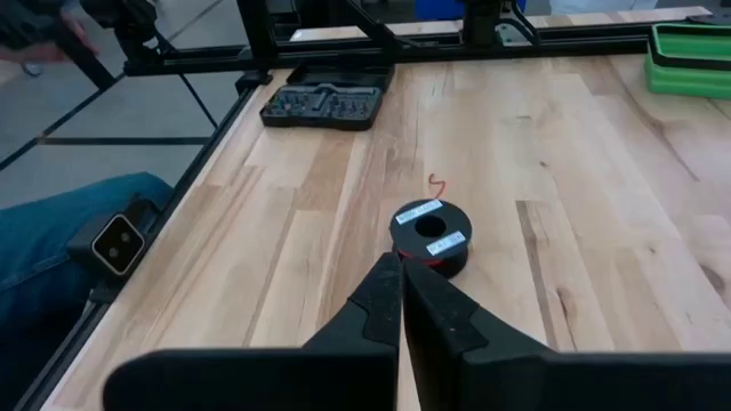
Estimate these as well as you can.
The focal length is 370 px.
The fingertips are 6.9 inches off the table.
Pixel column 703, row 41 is 1.3 inches above the table.
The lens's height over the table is 10.5 inches.
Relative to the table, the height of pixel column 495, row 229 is 0.0 inches.
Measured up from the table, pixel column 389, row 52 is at 0.6 inches.
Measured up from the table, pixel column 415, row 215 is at 1.4 inches.
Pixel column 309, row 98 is 0.7 inches above the table.
